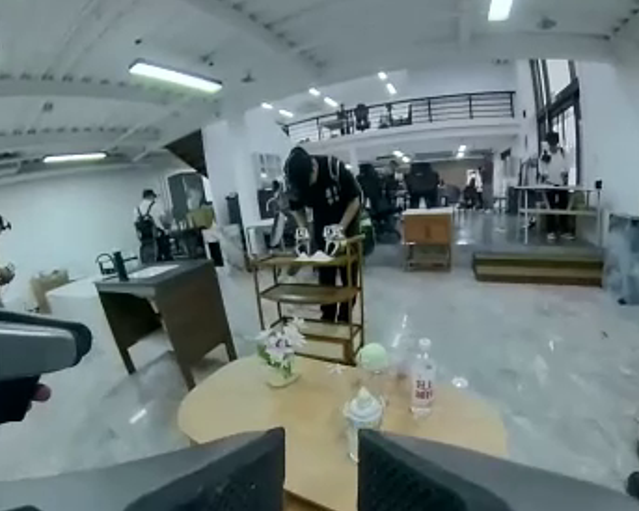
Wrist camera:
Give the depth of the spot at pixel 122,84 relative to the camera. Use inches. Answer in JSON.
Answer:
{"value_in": 109.8}
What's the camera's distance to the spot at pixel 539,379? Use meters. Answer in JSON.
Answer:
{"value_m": 1.221}
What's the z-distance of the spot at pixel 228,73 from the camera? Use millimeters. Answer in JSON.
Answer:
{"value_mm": 3254}
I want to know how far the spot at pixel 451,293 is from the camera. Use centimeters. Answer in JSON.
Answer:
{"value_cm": 257.7}
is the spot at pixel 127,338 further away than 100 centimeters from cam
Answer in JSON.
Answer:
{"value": true}
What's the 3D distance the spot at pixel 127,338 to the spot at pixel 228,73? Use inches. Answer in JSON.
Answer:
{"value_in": 129.1}
